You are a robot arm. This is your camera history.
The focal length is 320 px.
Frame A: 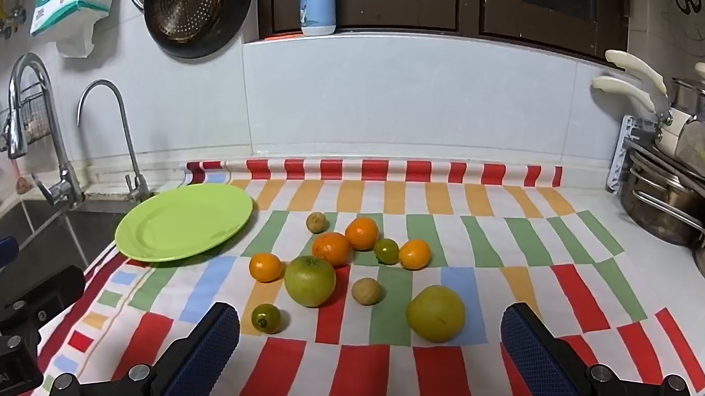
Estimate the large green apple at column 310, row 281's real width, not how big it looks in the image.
around 2.0 inches
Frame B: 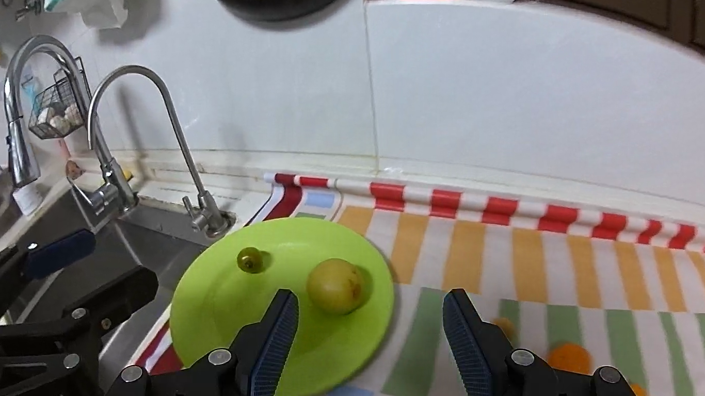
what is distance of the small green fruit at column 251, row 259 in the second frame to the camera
around 12.1 inches
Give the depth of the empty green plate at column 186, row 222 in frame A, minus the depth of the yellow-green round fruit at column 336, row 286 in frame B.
6.4 inches
